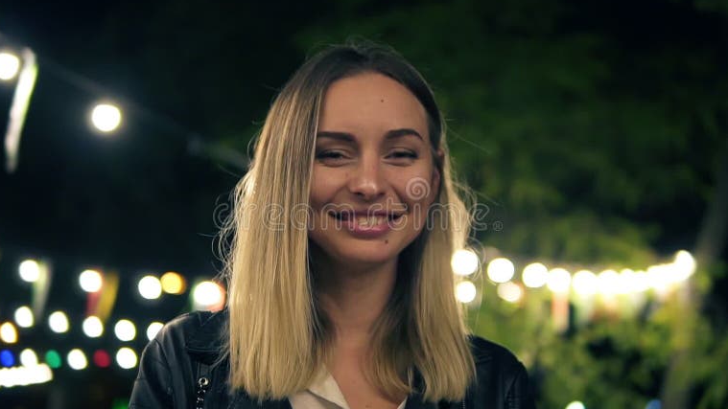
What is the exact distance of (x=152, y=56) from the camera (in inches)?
365

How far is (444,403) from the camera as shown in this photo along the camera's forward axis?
2.18m

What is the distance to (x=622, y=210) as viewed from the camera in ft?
32.4

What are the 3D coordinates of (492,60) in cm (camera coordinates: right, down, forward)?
(89, -99, 756)

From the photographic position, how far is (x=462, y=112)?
24.4ft

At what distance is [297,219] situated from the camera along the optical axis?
211cm

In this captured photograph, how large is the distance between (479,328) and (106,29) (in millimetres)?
4779

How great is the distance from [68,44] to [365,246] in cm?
930

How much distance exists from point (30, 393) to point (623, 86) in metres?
22.3

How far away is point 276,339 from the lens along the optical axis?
2.12 m

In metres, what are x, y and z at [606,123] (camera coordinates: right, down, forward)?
(1.75, -0.59, 7.88)

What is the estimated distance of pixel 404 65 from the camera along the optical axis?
7.32ft

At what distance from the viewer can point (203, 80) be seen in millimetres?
8944

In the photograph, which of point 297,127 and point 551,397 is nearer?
point 297,127

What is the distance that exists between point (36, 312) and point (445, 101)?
313 cm

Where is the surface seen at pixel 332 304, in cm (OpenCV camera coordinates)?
(-6, 20, 221)

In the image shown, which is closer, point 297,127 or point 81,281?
point 297,127

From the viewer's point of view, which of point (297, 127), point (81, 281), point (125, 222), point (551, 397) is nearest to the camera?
point (297, 127)

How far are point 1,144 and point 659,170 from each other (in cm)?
662

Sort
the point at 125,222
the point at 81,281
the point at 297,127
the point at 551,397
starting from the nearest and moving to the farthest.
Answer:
the point at 297,127 < the point at 81,281 < the point at 551,397 < the point at 125,222

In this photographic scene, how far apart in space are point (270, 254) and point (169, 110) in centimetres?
738

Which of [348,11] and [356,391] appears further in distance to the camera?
[348,11]

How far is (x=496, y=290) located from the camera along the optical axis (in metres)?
7.75
